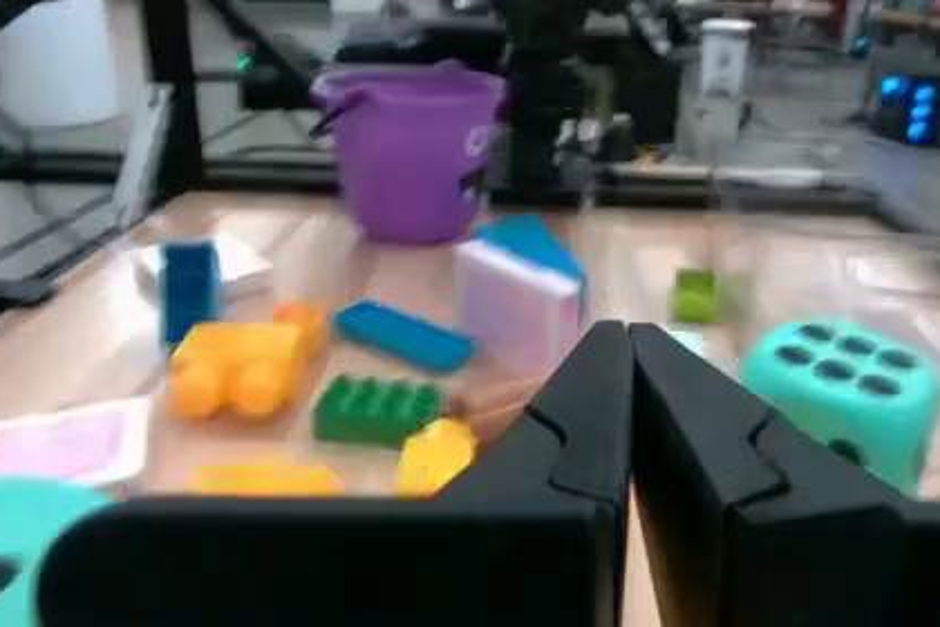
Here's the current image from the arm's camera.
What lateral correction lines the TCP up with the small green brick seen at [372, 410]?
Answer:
10.9 cm left
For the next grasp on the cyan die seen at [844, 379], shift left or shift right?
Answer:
right
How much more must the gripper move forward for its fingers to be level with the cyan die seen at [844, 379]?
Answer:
18.5 cm
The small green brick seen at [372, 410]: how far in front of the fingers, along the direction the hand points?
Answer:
22.4 cm
